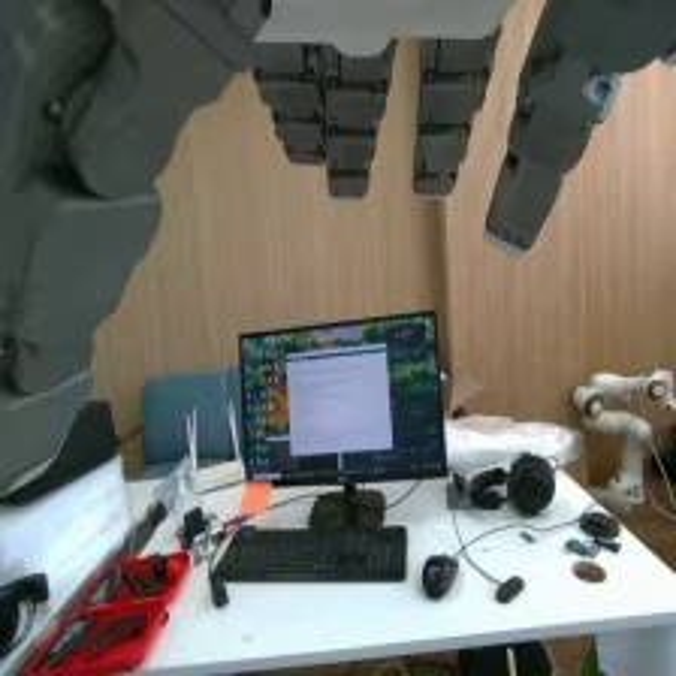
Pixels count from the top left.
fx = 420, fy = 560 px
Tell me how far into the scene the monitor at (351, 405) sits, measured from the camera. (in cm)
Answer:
109.2 centimeters
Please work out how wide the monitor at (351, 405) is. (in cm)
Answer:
52.7 centimeters
